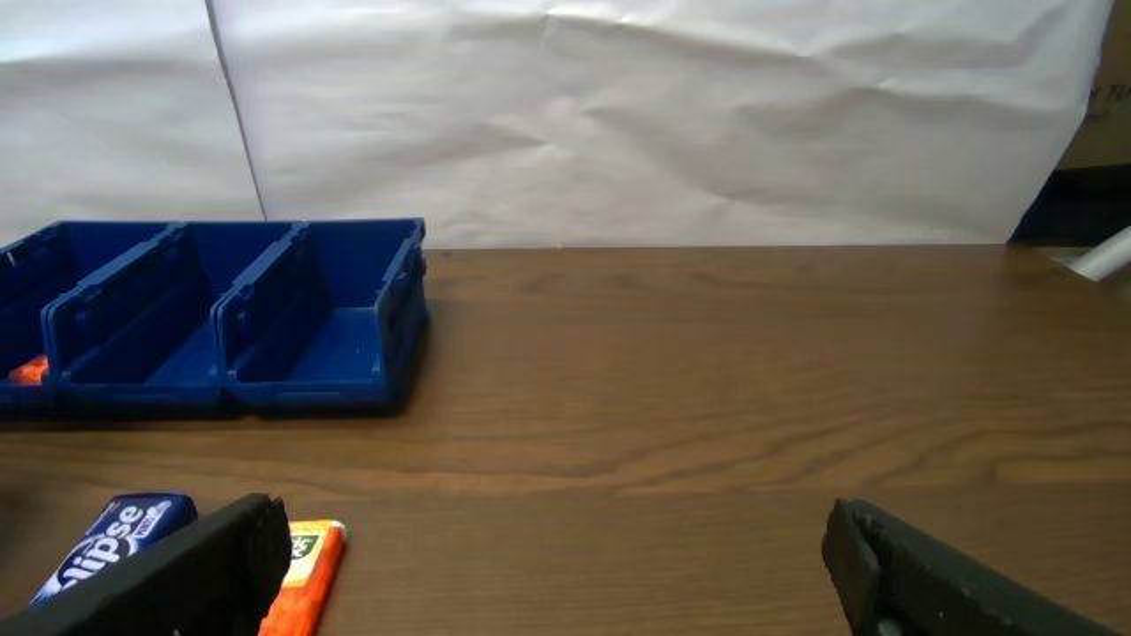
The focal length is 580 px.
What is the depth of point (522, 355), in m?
0.441
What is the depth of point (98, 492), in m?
0.322
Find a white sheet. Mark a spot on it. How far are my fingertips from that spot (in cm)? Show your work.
Where the fingertips would meet: pixel (564, 501), depth ≈ 9.9 cm
White sheet: pixel (603, 122), depth ≈ 54.3 cm
Ahead = object depth - fingertip depth = 54.3 - 9.9 = 44.4 cm
Right of the fingertips ≈ 3.8 cm
Down from the fingertips ≈ -21.9 cm
Distance = √(ahead² + right² + down²) = √(44.4² + 3.8² + (-21.9)²) = 49.7 cm
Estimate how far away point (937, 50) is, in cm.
51.7
